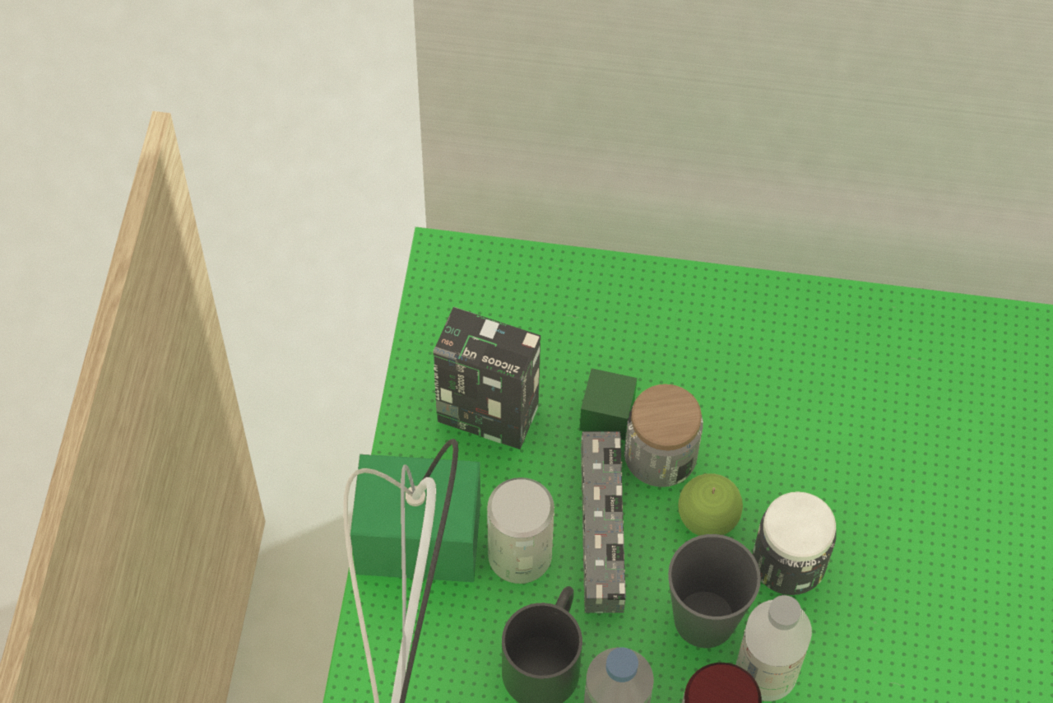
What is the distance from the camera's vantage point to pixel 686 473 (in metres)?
2.21

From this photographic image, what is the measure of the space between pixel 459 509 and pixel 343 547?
110.0 cm

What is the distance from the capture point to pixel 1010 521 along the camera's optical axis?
87.12 inches

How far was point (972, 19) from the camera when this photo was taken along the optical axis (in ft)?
6.92

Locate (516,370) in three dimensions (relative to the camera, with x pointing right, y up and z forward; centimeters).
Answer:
(-1.0, -1.9, 211.7)

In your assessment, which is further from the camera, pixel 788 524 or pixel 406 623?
pixel 788 524

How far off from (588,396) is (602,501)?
0.12 metres

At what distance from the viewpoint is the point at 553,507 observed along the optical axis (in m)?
2.08

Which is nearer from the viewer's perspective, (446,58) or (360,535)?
(360,535)

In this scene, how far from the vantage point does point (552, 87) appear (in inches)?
90.72

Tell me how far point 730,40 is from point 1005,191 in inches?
15.37

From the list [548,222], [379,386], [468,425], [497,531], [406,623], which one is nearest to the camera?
[406,623]

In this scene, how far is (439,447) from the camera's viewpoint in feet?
7.38

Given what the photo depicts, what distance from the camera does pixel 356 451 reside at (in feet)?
10.66

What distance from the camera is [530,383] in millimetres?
2169

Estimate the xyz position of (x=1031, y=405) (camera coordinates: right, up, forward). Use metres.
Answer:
(0.546, -0.058, 2.281)

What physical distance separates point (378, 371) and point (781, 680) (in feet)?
4.52

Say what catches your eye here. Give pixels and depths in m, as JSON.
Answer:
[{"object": "jar", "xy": [663, 435], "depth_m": 2.148}, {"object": "mug", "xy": [542, 652], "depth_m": 2.132}]
